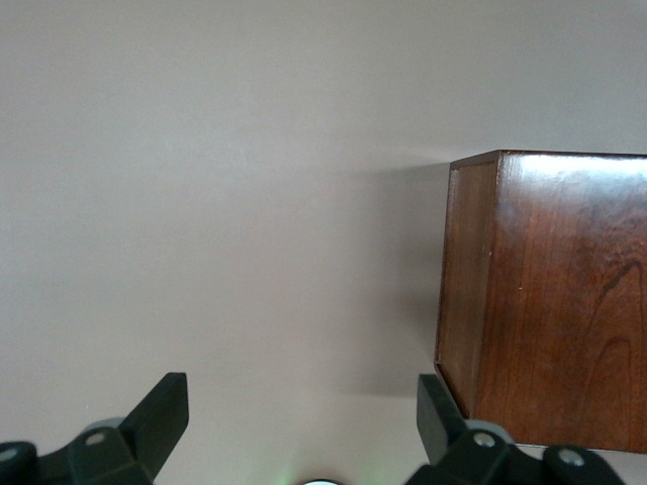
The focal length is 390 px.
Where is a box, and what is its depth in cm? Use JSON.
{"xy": [566, 303], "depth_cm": 43.5}
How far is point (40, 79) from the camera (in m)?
0.646
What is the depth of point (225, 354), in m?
0.696
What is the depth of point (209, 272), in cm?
67.7
